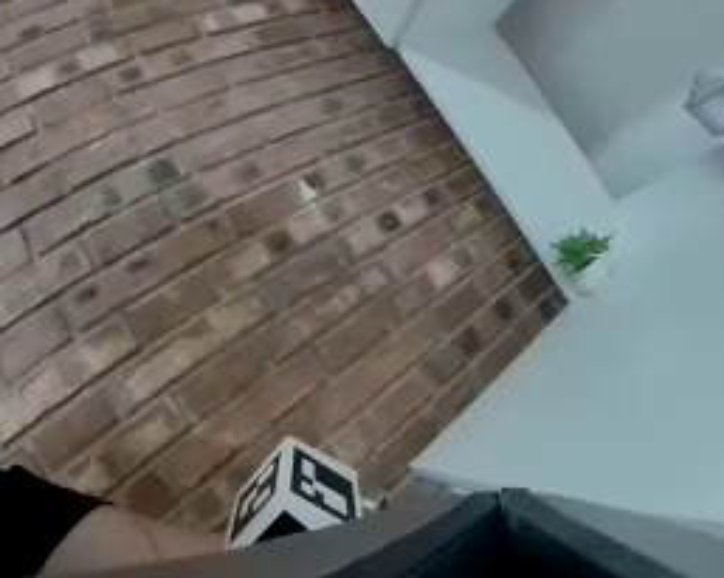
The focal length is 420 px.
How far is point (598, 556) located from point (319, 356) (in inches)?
22.64

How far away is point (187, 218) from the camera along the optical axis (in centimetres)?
62.0

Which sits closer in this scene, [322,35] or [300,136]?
[300,136]

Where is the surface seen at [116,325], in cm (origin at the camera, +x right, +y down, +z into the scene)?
(-32.1, 4.6, 55.6)

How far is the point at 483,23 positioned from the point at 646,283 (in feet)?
1.896

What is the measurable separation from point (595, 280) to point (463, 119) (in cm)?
33.2

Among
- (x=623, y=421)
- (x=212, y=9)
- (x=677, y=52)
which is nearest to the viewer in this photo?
(x=623, y=421)

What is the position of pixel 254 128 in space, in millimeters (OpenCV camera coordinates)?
(-179, -254, 686)

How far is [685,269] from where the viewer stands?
413 millimetres

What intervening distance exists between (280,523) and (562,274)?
1.788 feet

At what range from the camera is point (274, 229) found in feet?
2.152

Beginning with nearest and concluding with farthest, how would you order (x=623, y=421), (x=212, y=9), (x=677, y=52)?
(x=623, y=421), (x=677, y=52), (x=212, y=9)

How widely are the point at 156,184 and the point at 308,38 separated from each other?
0.397m

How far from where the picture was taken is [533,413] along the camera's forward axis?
15.43 inches

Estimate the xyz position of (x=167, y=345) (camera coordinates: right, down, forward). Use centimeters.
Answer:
(-25.7, 7.2, 57.0)

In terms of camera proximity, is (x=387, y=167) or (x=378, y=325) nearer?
(x=378, y=325)

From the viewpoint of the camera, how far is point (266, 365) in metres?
0.601

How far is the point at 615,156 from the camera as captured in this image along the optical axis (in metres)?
0.703

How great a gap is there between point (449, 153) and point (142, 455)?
0.699 m

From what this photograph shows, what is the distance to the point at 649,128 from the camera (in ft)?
2.032

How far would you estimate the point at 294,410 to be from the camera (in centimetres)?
59.5

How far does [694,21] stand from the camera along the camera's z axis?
464mm
